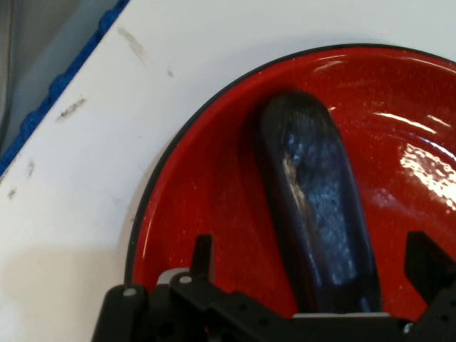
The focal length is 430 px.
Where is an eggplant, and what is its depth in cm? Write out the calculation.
Pixel: (328, 260)
Endpoints: (272, 217), (359, 195)
Apparent size = sqrt((359 - 272)^2 + (217 - 195)^2) = 90 px
Real size ≈ 4.3 cm
Distance from the camera = focal length * real size / apparent size = 430 * 4.3 / 90 = 20.5 cm
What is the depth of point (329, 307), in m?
0.192
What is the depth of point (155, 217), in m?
0.206
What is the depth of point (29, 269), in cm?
21.9
